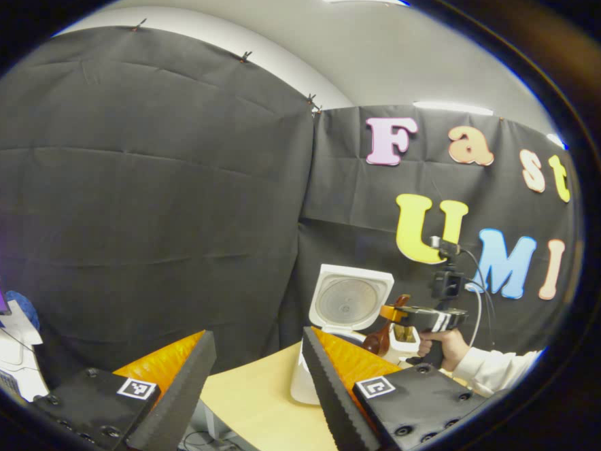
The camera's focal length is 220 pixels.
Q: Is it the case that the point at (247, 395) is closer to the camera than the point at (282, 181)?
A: yes
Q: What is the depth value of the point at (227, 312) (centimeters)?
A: around 89.7 centimetres
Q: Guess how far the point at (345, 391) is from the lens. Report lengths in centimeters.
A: around 6.9 centimetres
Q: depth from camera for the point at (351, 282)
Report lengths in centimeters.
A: around 67.9 centimetres
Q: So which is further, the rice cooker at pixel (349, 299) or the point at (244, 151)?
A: the point at (244, 151)
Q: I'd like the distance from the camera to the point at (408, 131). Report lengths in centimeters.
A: around 102.2 centimetres
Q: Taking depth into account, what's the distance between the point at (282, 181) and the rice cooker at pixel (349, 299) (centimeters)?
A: around 75.2 centimetres
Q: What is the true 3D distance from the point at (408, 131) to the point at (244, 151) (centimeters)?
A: around 91.9 centimetres
